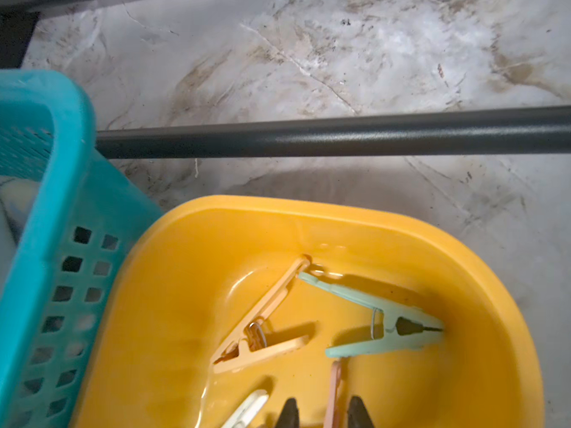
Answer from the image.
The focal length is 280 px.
(1) Suppose a sheet of paper hides the photo's left half. Would most of the teal basket seen at (6, 122) be hidden?
Solution: yes
(2) After a top-bottom mirror of this image, would the part of the yellow tray seen at (453, 398) sit in the left or right half?
Solution: right
(3) Hit the teal basket seen at (6, 122) from its left side, as seen in the image: would it move toward the picture's middle?
Solution: yes
